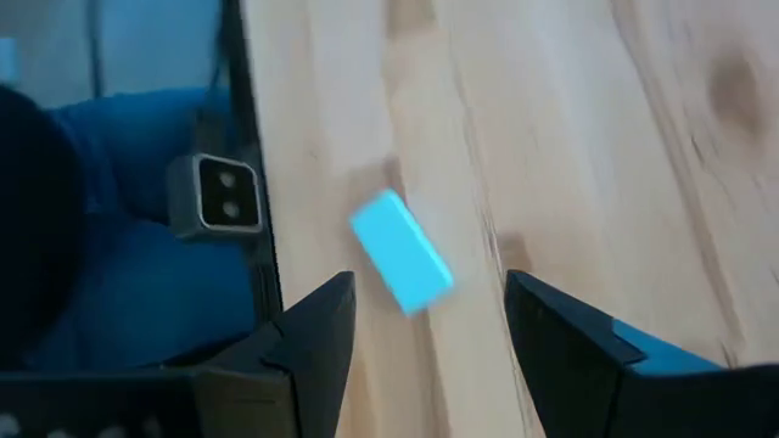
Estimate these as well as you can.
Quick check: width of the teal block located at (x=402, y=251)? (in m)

0.032 metres.

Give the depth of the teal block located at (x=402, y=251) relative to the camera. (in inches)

8.0 inches.

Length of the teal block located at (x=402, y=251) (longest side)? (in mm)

63 millimetres.

